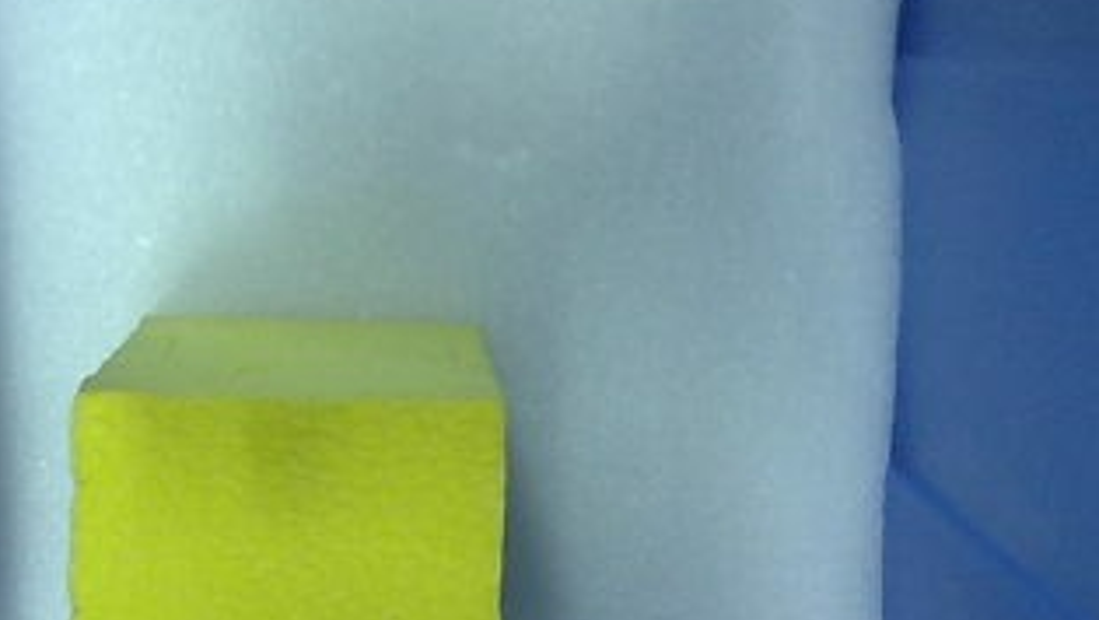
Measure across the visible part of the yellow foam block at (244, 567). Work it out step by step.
Actual span: about 5.7 cm
Opposite edges: (73, 564), (497, 573)
Span in the image = sqrt((497 - 73)^2 + (573 - 564)^2) = 424 px
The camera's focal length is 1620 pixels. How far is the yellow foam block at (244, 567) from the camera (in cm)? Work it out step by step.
Depth = focal length * actual span / span in the image = 1620 * 5.7 / 424 = 21.8 cm
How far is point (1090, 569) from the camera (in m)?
0.208
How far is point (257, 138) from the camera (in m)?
0.274
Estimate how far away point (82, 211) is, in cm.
27.5
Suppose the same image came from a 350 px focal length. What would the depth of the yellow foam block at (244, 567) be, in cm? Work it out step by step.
Depth = focal length * actual span / span in the image = 350 * 5.7 / 424 = 4.7 cm
